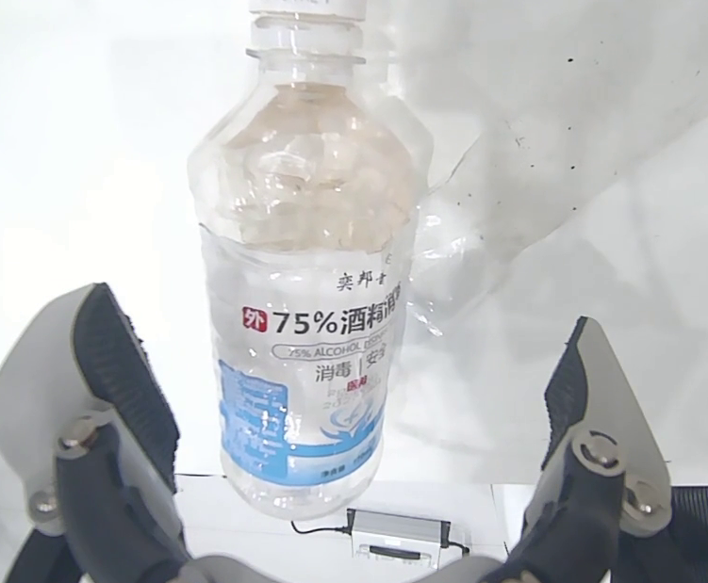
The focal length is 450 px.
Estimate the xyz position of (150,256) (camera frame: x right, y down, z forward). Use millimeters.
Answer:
(-89, -15, 195)

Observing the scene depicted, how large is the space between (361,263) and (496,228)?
0.236 ft

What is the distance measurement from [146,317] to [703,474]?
0.910ft

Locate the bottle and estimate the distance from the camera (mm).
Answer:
[303, 196], 108 mm

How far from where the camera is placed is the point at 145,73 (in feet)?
0.51

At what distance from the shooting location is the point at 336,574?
1374 millimetres

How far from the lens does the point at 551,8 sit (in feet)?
0.42

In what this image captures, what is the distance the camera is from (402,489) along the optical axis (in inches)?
45.72

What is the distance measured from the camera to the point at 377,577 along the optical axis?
133.6 centimetres

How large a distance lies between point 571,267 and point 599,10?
83 mm

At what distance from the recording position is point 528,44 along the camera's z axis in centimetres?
13.3

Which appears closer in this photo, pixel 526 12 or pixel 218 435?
pixel 526 12

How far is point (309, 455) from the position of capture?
133mm

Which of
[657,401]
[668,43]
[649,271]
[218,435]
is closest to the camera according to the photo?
[668,43]

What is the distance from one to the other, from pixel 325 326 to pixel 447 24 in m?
0.10

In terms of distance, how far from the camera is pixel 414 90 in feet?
0.47

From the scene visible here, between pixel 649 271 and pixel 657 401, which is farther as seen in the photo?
pixel 657 401

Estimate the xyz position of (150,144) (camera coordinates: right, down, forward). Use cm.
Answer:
(-7.7, -5.6, 16.9)
